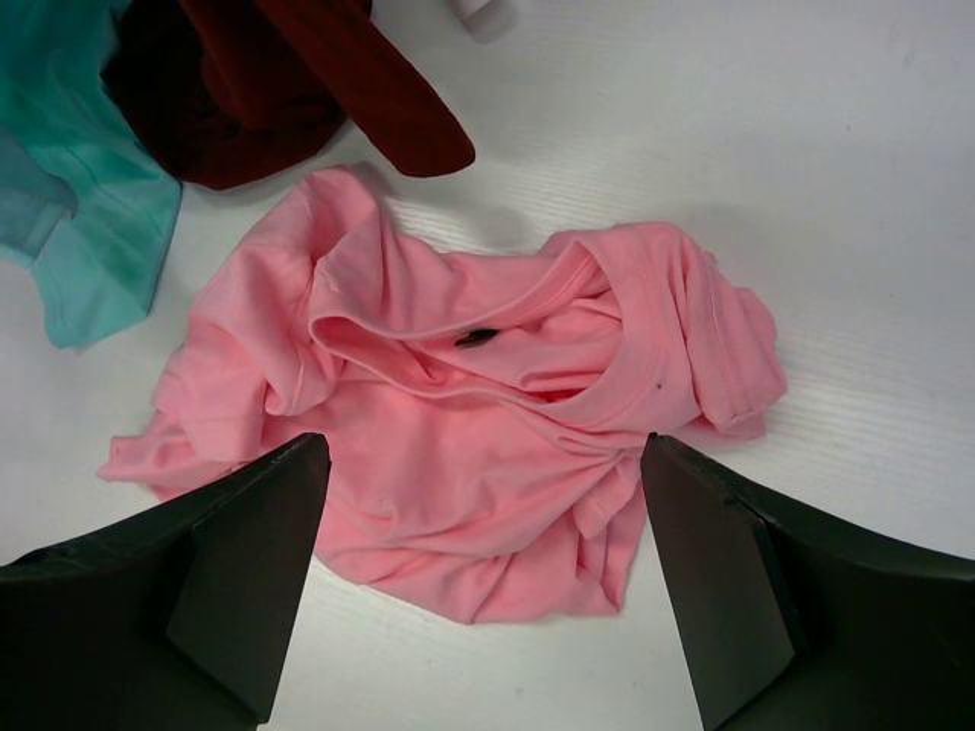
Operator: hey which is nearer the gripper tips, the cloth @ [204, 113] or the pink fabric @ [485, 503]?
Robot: The pink fabric is nearer.
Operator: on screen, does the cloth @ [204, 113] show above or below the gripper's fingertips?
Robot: The cloth @ [204, 113] appears above the gripper's fingertips in the frame.
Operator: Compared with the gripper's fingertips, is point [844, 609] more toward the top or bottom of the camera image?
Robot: Point [844, 609] is nearer the bottom of the camera image than the gripper's fingertips.
